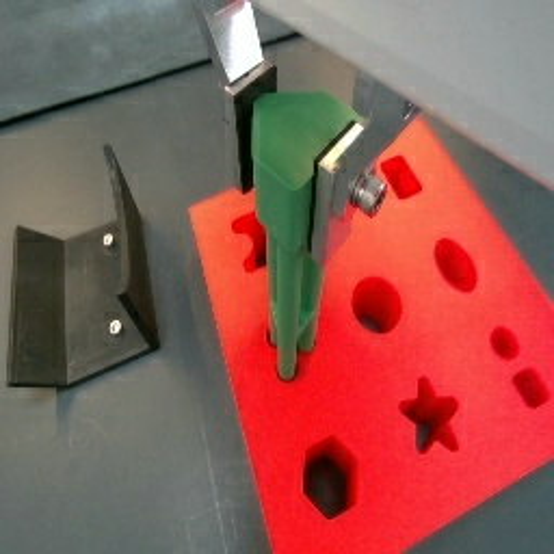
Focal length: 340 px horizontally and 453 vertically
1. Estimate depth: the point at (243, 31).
The depth is 0.12 meters.
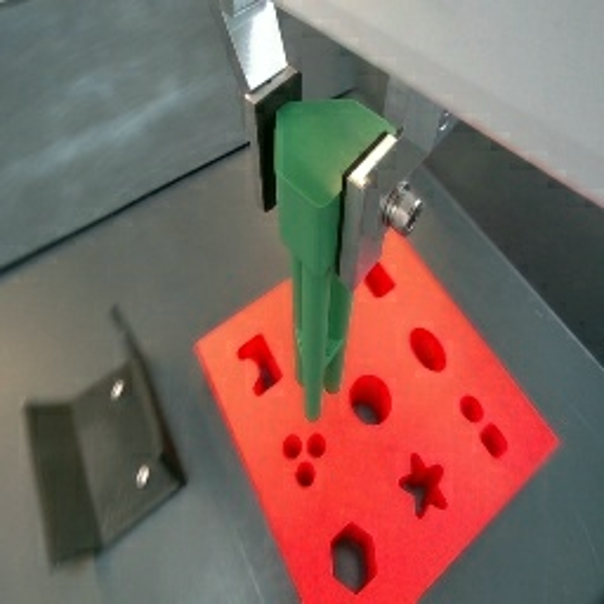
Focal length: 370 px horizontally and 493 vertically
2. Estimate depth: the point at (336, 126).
The depth is 0.13 meters.
